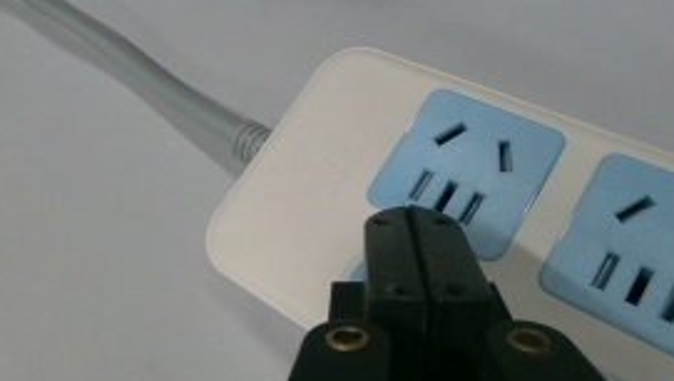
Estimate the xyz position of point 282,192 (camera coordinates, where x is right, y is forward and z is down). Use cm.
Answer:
(-1.3, 13.2, 0.1)

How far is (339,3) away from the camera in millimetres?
193

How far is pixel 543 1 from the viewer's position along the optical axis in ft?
0.549

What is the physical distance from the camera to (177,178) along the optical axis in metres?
0.181

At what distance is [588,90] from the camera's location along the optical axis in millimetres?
149

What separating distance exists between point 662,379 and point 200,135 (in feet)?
0.490

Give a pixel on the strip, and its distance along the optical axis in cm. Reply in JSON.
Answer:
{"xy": [312, 180], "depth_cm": 13.1}

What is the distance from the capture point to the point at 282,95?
0.598 feet

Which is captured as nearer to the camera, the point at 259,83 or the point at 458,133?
the point at 458,133

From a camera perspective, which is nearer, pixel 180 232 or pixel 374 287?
pixel 374 287

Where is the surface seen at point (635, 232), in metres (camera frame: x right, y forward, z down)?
(0.058, 0.103, 0.008)

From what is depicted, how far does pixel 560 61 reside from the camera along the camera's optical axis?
15.6 centimetres

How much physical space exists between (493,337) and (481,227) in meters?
0.046

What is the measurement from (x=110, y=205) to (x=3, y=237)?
4.4cm

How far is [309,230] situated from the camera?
0.410 feet

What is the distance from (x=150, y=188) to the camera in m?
0.183

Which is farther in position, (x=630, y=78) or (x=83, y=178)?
(x=83, y=178)

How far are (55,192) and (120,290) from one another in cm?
5.2
